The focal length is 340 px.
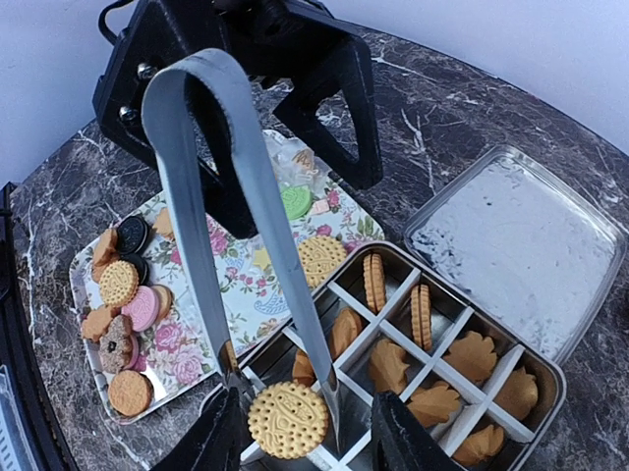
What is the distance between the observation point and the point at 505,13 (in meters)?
0.340

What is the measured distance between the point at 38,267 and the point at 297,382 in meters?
0.392

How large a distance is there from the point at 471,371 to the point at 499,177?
20.7 cm

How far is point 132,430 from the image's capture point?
0.778 feet

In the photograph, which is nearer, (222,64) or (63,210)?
(222,64)

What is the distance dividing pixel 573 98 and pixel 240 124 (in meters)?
0.512

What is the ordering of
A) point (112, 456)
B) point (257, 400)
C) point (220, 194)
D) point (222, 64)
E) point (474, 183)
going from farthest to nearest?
point (474, 183) → point (112, 456) → point (257, 400) → point (220, 194) → point (222, 64)

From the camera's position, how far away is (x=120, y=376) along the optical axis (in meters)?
0.253

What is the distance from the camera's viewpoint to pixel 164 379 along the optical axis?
0.257m

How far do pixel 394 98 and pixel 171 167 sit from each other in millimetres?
388

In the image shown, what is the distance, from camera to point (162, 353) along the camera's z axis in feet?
0.886

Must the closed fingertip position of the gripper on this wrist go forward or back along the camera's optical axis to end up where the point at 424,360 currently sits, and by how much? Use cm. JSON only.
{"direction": "forward", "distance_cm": 10.0}

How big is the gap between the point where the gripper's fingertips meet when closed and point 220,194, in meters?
0.071

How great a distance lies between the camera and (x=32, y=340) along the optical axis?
0.299 metres

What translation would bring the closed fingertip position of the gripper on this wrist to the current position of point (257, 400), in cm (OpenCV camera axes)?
(-2.9, 4.7, 9.1)

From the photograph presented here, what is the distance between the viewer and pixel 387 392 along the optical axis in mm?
88

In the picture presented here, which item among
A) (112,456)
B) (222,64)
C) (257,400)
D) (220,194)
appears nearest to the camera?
(222,64)

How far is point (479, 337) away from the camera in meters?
0.212

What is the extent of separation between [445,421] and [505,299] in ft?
0.378

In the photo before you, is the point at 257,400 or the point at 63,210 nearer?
the point at 257,400

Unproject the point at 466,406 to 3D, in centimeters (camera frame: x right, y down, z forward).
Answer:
(11.3, 11.9, 19.7)

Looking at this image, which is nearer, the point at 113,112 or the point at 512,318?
the point at 113,112

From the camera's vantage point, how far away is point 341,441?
0.176 m

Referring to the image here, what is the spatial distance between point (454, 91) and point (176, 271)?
1.341 ft

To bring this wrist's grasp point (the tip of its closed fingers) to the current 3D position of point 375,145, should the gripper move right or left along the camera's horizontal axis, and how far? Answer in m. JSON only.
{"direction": "right", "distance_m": 0.034}

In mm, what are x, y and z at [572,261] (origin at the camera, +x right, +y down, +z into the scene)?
(253, 24, 248)

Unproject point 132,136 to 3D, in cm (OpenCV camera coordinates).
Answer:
(-6.3, -3.6, 10.8)
